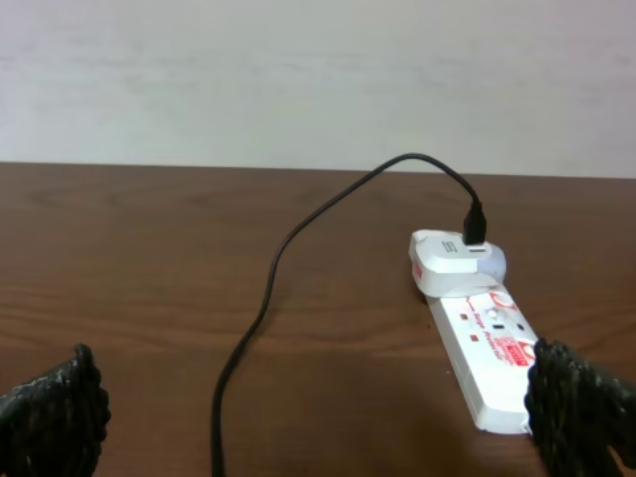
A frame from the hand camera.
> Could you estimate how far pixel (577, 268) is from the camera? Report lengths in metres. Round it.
I'd estimate 0.42 m.
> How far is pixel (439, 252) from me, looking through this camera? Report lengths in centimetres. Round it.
Around 34 cm.
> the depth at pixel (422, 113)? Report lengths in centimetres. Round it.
The camera is 58 cm from pixel (422, 113).
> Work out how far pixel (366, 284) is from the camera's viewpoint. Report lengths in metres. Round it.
Roughly 0.39 m from the viewpoint.
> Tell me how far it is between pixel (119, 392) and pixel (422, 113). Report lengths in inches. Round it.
I get 19 in.
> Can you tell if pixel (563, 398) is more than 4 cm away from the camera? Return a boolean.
True
